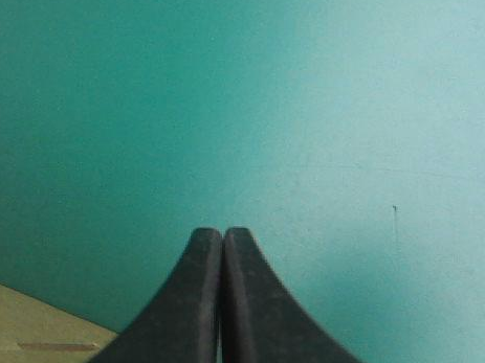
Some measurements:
Prompt: How far is the teal-green cover at (322,60) laterally from where the fingertips are?
Response: Right: 5.9 cm

Prompt: From the wrist camera's point of view, how high or low is the teal-green cover at (322,60) relative to the gripper's aim?
Response: Up: 0.6 cm

Prompt: How far must the end effector move forward until its tips are level with the teal-green cover at (322,60)?
Response: About 18.9 cm

